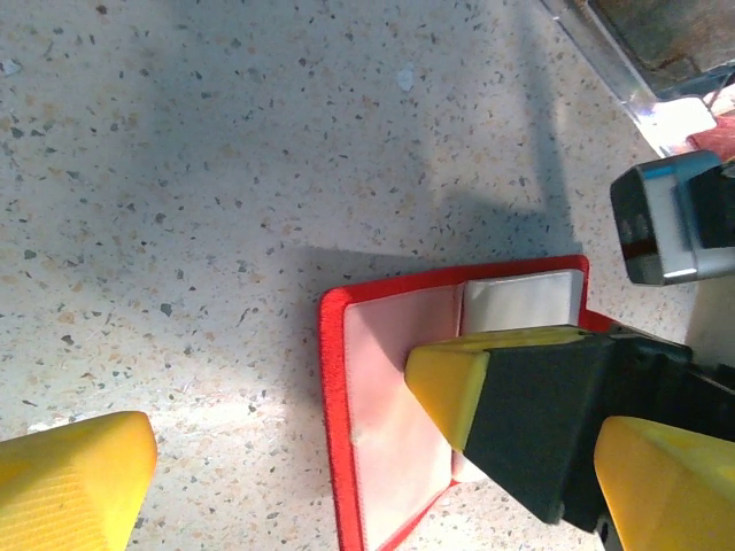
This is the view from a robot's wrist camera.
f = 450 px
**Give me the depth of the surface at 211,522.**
0.162 m, roughly.

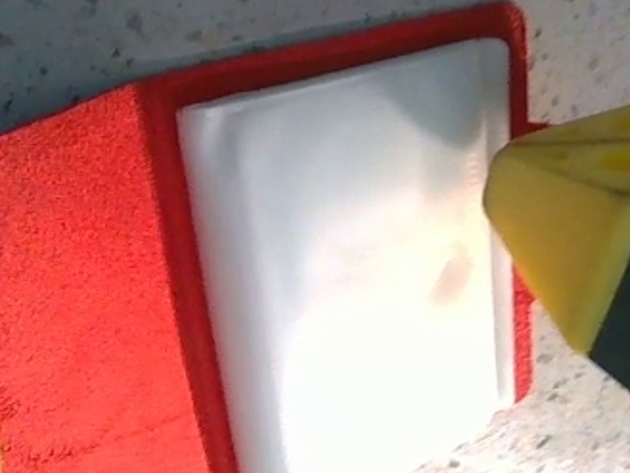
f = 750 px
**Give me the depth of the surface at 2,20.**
0.114 m, roughly.

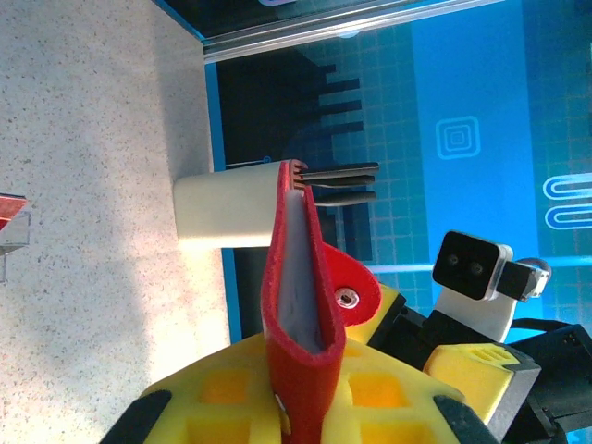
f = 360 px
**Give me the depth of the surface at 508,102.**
0.652 m, roughly.

